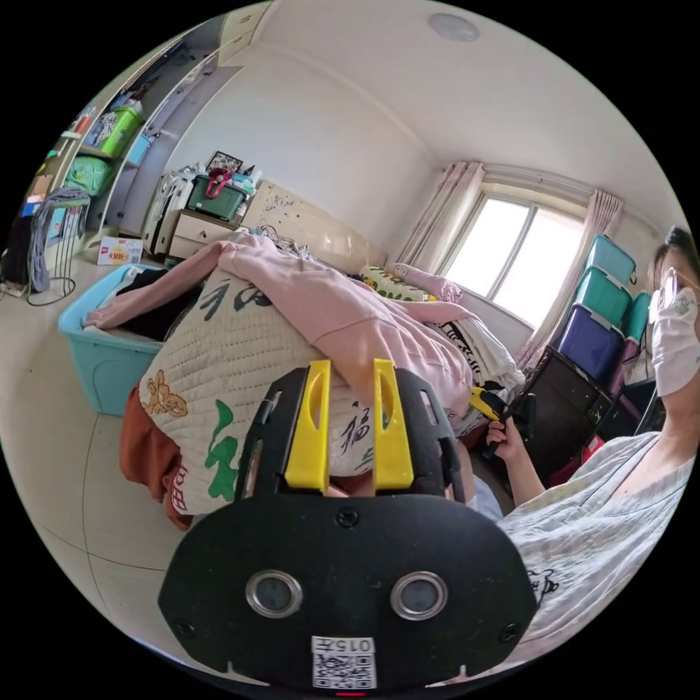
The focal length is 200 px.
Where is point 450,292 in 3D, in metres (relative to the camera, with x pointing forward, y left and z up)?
(2.515, -1.343, 0.874)

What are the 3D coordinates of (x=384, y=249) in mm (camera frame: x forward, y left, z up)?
(3842, -671, 2187)

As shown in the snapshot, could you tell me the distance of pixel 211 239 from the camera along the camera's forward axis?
1.841 metres

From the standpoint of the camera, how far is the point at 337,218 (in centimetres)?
309.5

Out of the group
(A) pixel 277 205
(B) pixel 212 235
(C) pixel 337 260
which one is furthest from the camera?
(C) pixel 337 260

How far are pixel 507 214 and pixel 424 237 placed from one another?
164.8cm

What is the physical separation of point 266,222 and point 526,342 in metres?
3.955

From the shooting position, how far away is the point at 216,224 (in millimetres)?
1780

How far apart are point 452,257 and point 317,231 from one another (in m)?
2.421

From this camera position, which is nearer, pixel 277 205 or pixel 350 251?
pixel 277 205

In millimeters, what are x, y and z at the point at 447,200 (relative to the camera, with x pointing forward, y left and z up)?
(2895, -1766, 2894)

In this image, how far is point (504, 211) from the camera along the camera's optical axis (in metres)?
2.499

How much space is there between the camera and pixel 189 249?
5.775 feet

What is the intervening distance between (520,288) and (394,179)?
2949 millimetres

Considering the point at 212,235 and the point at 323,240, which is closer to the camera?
the point at 212,235

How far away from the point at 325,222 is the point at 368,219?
0.857 m

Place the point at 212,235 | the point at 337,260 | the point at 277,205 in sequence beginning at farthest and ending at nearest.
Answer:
the point at 337,260 → the point at 277,205 → the point at 212,235

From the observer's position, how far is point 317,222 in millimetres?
2955

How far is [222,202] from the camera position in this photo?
1.854 meters

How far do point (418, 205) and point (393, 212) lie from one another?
0.587m

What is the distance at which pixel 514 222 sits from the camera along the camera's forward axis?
2.369m

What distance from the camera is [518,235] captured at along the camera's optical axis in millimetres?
2326

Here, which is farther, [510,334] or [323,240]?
[323,240]
